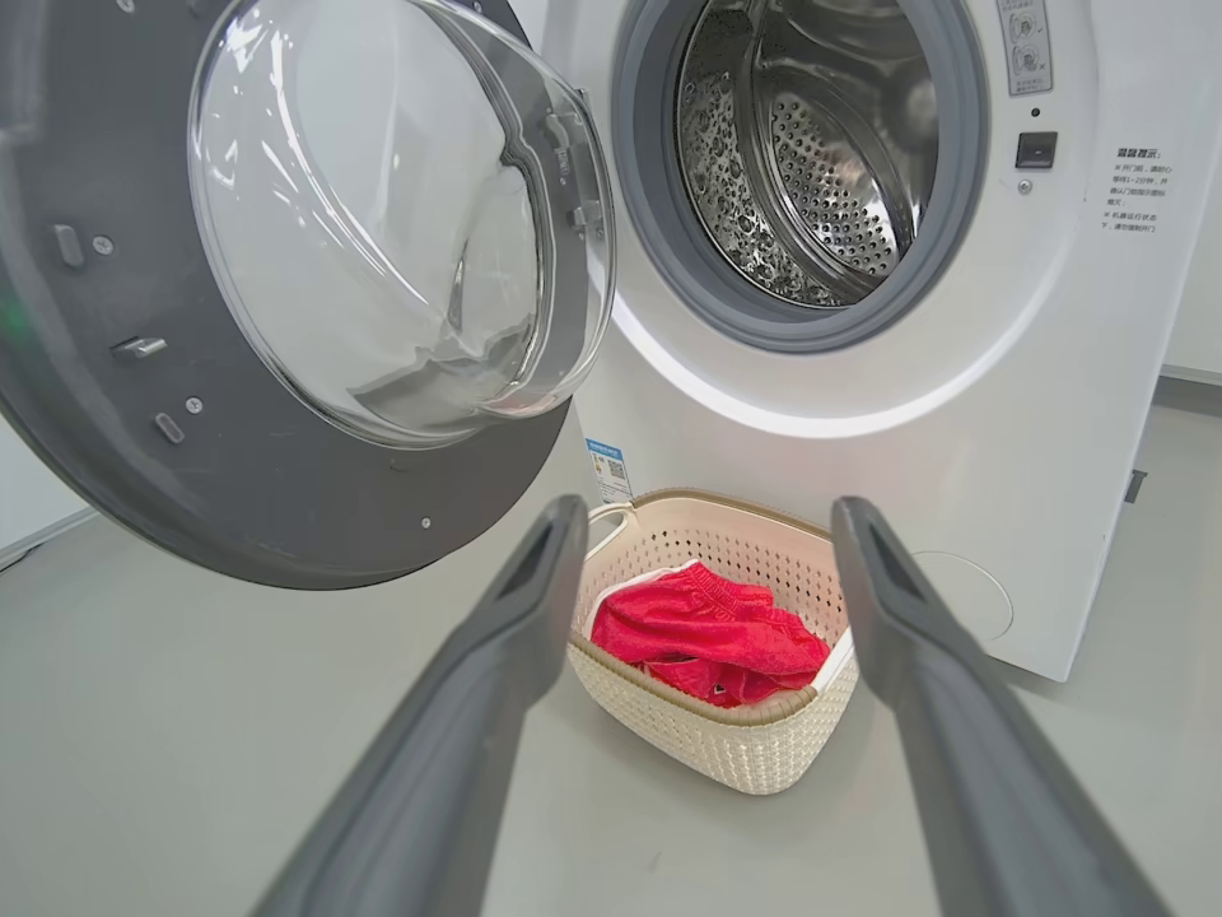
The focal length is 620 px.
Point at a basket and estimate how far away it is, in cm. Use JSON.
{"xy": [750, 746], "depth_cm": 46.8}
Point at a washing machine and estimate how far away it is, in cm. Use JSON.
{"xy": [308, 227], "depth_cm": 30.4}
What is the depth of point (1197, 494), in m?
0.759
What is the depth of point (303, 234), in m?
0.304
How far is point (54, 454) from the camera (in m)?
0.252
